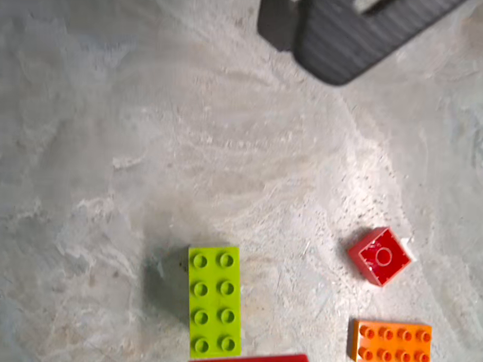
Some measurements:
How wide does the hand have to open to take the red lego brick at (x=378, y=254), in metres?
0.04 m
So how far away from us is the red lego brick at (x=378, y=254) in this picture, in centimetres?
28 cm
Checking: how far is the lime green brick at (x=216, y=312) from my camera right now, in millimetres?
222 mm
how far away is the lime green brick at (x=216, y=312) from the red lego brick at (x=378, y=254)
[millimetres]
140 mm
